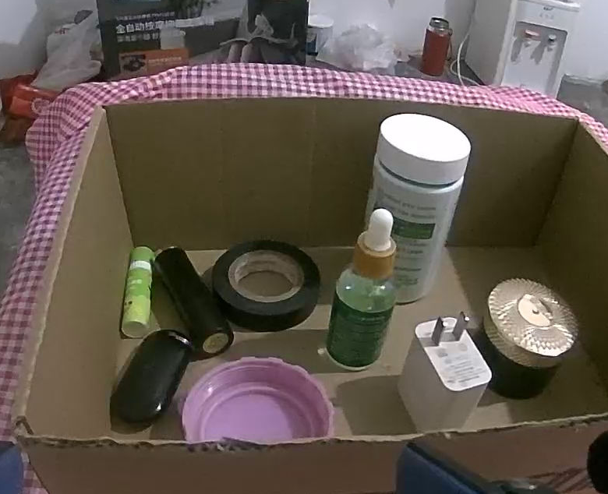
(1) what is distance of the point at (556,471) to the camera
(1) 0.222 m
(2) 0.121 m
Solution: 1
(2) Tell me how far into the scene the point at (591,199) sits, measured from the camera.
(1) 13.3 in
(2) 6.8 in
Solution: 1
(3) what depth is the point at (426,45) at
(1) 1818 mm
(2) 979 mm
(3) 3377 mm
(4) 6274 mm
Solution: 1
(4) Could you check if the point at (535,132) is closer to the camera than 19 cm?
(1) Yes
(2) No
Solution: 2
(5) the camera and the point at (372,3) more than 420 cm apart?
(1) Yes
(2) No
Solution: 2
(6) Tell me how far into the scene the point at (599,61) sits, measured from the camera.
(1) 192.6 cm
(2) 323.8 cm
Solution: 1
